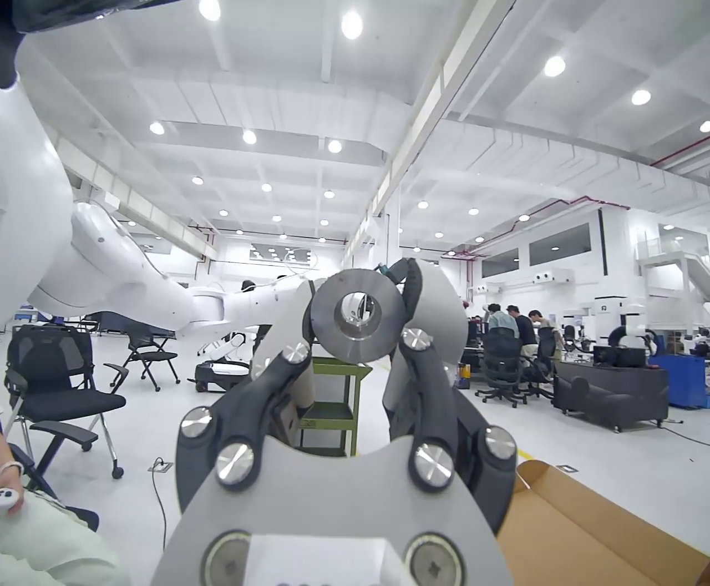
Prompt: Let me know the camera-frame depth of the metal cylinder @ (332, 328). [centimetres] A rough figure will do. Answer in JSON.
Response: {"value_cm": 11}

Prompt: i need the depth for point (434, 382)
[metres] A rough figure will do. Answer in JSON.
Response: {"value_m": 0.08}

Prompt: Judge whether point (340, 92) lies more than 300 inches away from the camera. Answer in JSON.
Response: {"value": false}

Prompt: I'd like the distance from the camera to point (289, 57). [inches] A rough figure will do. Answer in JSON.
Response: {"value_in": 129}

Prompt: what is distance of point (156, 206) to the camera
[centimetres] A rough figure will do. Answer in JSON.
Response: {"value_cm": 641}

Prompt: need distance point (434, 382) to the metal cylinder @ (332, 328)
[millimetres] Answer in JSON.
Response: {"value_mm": 46}

